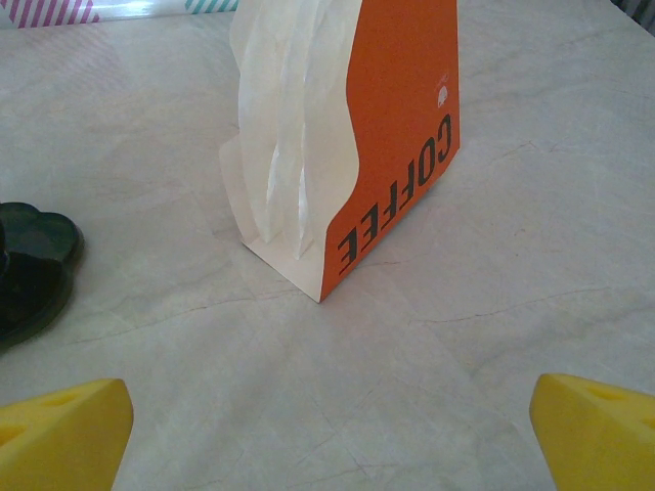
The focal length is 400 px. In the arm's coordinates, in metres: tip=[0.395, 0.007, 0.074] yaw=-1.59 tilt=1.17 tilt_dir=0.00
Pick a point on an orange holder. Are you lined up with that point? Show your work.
Orange holder: pixel (405, 113)
Where the gripper would land if it went straight down: (336, 462)
Gap right in the image ≈ 0.033 m
Gap up in the image ≈ 0.117 m
Image right, in the arm's axes = (cos(yaw), sin(yaw)) = (cos(-1.59), sin(-1.59)) = (-0.019, -1.000)
Image up, in the arm's axes = (-sin(yaw), cos(yaw)) = (1.000, -0.019)
Move = gap right × image right + gap up × image up = 0.033 × (-0.019, -1.000) + 0.117 × (1.000, -0.019) = (0.116, -0.035) m
Goal = tip + move = (0.395, 0.007) + (0.116, -0.035) = (0.511, -0.028) m
Distance to move = √(0.116² + (-0.035)²) = 0.121 m
Lined up (within 0.02 m)? 0.121 ≥ 0.02, so no
